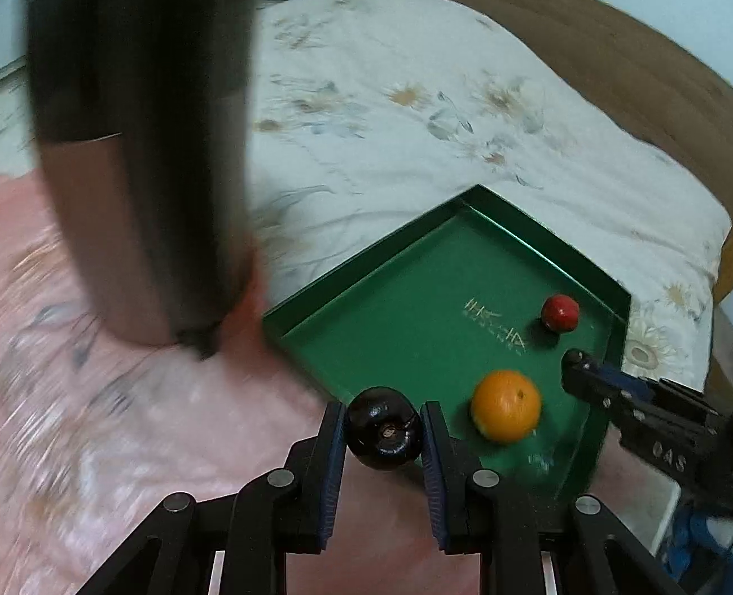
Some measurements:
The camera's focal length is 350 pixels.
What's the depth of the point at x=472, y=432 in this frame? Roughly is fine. 8 in
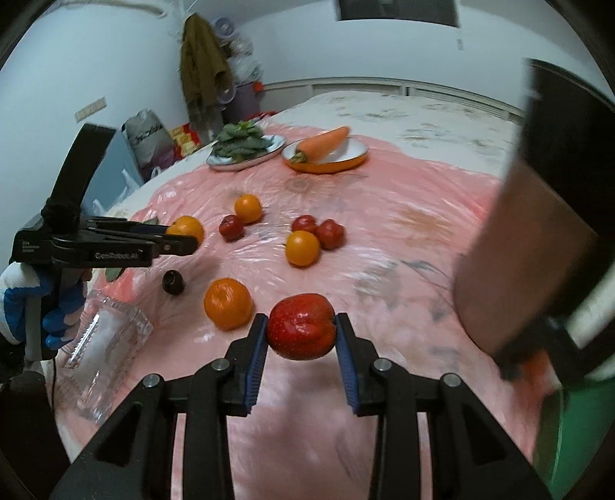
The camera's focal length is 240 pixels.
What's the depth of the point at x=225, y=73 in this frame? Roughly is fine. 51 in
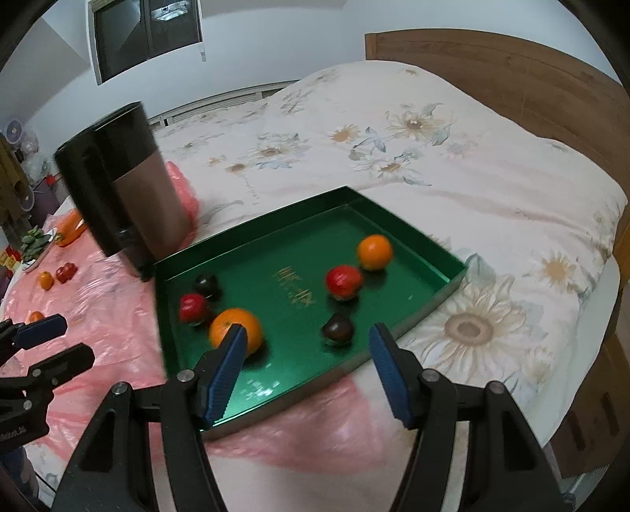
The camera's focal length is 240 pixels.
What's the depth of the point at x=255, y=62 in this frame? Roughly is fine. 54 in
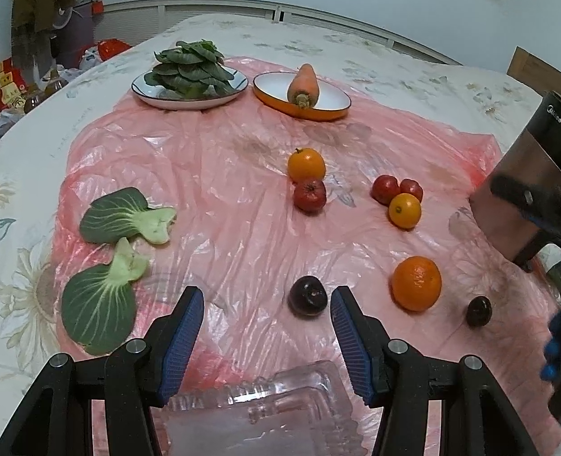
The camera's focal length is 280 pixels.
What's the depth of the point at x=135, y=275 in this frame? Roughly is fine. 7 in
